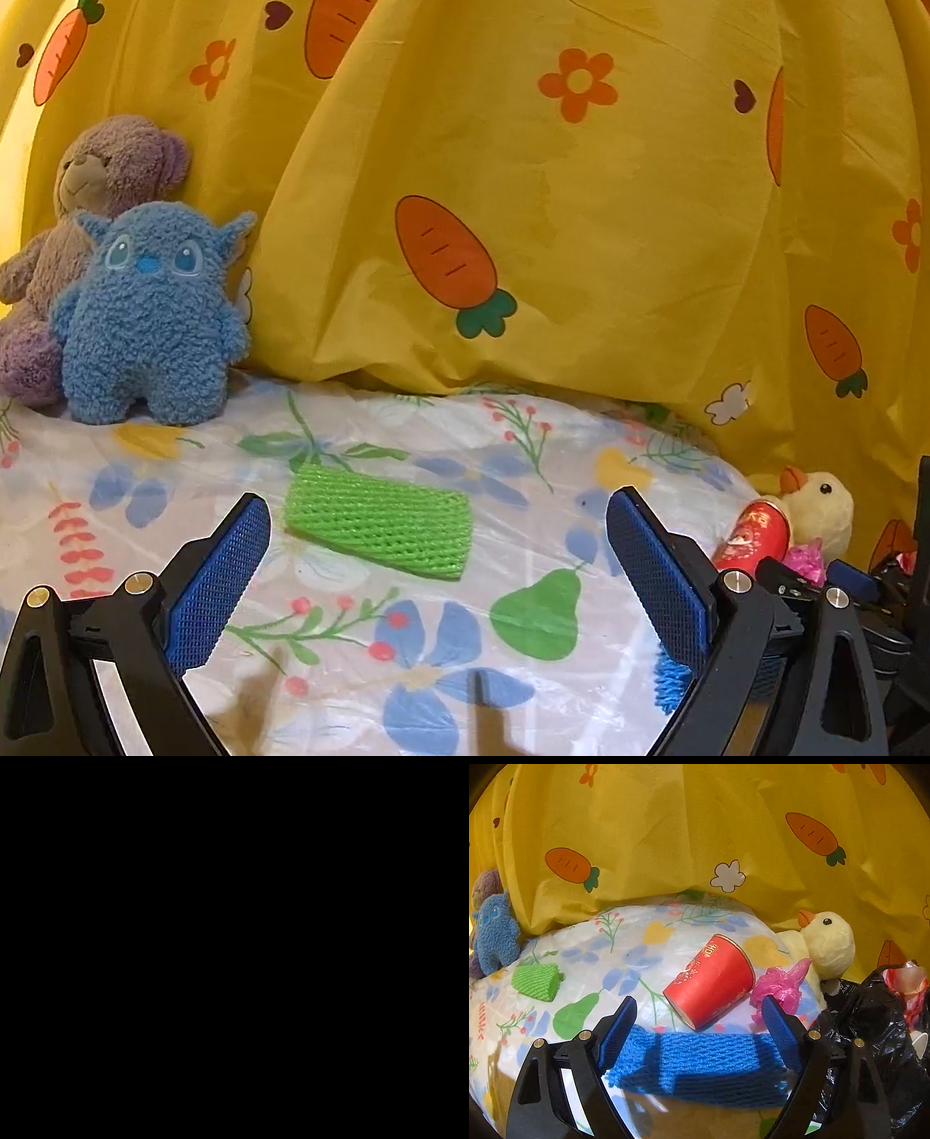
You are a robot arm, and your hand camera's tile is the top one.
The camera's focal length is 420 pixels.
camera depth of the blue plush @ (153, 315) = 266 mm
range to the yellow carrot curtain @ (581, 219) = 360 mm
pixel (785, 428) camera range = 497 mm
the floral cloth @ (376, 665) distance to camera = 180 mm
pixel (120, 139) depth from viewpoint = 289 mm
